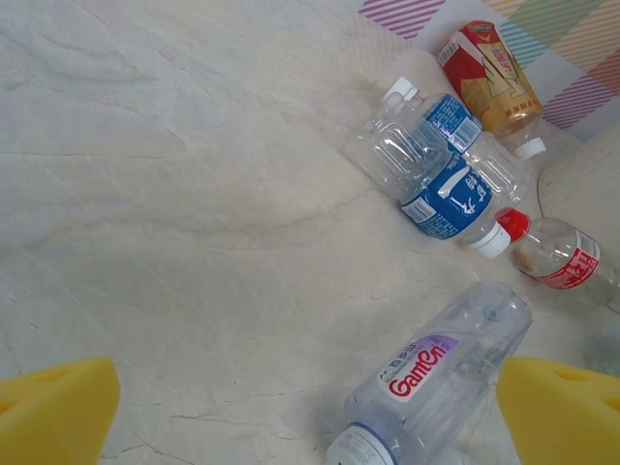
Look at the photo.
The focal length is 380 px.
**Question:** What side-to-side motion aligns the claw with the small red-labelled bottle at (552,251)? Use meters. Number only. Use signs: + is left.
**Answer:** -0.229

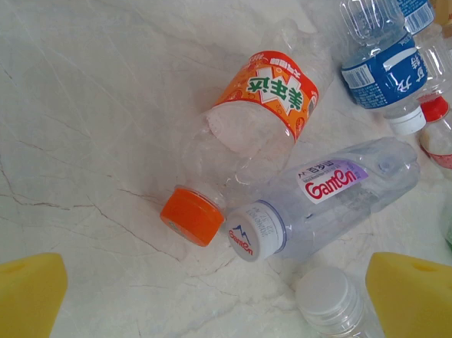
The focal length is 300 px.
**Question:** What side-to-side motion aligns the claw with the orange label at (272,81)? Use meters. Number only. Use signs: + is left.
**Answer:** -0.031

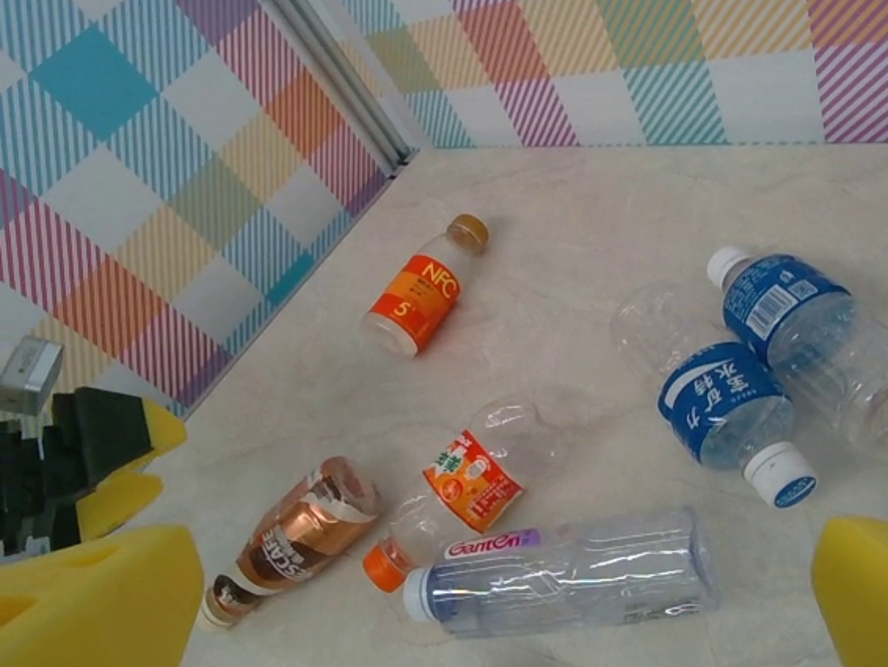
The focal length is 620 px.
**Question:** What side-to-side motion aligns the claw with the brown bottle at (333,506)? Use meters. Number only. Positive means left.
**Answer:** 0.115

